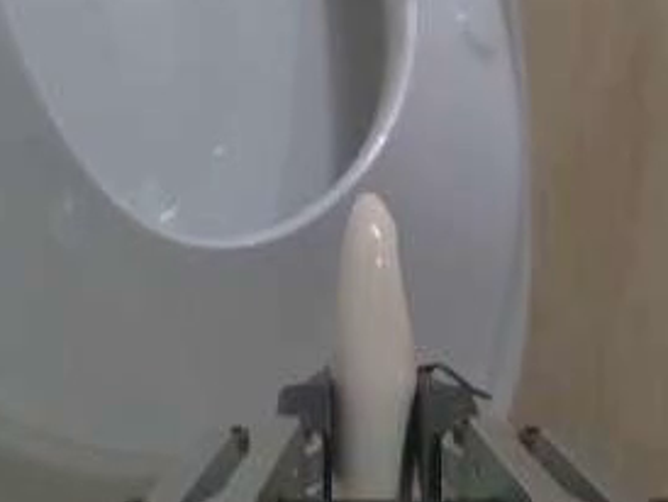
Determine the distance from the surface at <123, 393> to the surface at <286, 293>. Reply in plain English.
That's roughly 7 cm.

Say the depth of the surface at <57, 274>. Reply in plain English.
It's about 27 cm away.

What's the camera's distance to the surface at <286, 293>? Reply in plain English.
That's 32 cm.

